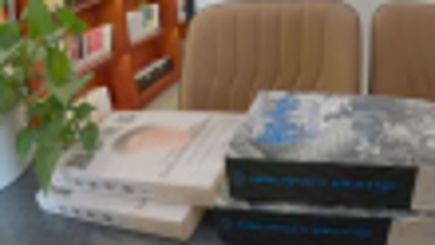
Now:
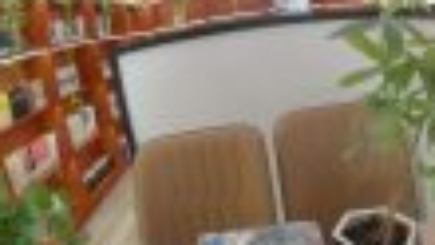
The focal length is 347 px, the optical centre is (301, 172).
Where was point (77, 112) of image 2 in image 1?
[139, 8]
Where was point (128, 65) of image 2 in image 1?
out of view
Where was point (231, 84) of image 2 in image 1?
out of view
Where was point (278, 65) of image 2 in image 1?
out of view
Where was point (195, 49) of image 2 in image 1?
out of view
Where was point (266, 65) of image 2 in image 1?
out of view
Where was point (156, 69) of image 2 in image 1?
out of view
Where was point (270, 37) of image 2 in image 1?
out of view
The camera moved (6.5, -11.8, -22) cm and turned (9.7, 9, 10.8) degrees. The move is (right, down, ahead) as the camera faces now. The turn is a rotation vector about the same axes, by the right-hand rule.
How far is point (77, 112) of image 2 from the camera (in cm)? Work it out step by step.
Match in image 1: (139, 8)
Lens distortion: too large to triangulate
Depth ≈ 250.9 cm
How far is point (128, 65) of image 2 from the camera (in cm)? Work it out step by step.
Match in image 1: out of view, so can't triangulate
Depth ≈ 135.1 cm
